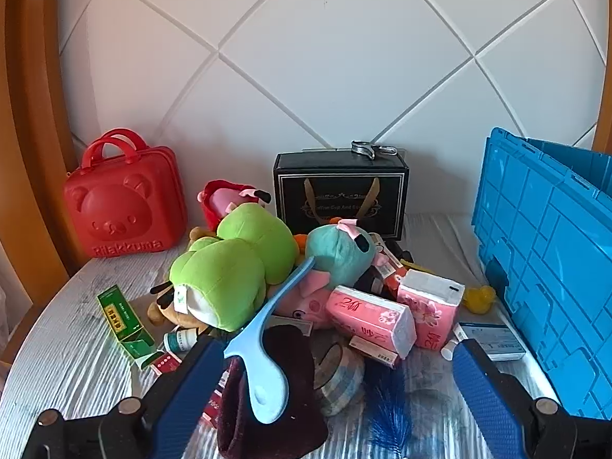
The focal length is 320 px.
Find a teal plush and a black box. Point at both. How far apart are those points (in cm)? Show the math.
Teal plush: at (342, 250), depth ~ 45.6 cm
Black box: at (342, 198), depth ~ 61.4 cm
Offset in the image plane ~ 10.2 cm
Depth offset = 61.4 - 45.6 = 15.8 cm
Straight-line distance = sqrt(offset in the image plane**2 + depth offset**2) = sqrt(10.2**2 + 15.8**2) = 18.8 cm
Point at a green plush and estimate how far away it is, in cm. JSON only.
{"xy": [233, 265], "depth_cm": 37.5}
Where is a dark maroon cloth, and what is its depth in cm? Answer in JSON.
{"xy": [298, 428], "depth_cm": 29.6}
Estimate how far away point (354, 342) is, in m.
0.427
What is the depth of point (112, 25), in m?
0.453
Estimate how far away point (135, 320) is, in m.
0.416
